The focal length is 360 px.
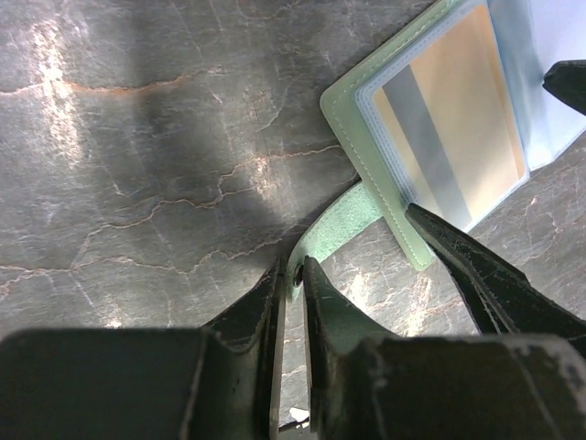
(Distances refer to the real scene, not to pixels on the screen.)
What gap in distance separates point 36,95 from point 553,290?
0.31 metres

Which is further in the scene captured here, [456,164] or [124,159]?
[456,164]

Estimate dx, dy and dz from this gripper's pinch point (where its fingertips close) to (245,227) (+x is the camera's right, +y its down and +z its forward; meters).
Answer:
(-0.018, -0.017, -0.010)

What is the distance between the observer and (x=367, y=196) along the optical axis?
15.1 centimetres

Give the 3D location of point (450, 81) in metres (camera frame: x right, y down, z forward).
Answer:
(0.057, -0.053, 0.135)

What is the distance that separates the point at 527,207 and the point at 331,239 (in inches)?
4.99

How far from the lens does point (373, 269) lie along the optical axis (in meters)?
0.18

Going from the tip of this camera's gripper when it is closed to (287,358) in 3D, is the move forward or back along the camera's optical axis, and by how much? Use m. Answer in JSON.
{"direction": "forward", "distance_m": 0.032}

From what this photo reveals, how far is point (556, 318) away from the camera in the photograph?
91 millimetres

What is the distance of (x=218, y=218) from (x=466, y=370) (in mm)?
112

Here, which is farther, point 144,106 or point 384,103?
point 384,103

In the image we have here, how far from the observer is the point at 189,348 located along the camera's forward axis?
3.3cm

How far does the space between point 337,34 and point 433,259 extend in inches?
4.84

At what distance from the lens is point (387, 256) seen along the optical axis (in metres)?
0.18

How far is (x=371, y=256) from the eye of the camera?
17.2 cm

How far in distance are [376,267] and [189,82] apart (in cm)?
11.7

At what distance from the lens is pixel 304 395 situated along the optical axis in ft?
0.65

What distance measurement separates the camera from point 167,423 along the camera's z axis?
2.9 centimetres

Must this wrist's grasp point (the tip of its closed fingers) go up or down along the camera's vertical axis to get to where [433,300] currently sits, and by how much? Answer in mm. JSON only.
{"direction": "down", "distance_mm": 26}

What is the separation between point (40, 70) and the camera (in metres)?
0.10

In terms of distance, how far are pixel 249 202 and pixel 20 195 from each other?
7.1cm

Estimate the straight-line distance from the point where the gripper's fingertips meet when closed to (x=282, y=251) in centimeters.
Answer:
0.8

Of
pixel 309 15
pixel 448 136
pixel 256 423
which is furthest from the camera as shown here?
pixel 448 136

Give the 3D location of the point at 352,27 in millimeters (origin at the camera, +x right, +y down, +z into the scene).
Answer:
(19, -66, 121)

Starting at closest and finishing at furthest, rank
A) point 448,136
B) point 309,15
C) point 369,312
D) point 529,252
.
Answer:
point 309,15 < point 448,136 < point 369,312 < point 529,252

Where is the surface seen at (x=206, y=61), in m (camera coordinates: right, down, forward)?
(-0.028, -0.049, 0.109)

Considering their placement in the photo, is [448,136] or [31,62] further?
[448,136]
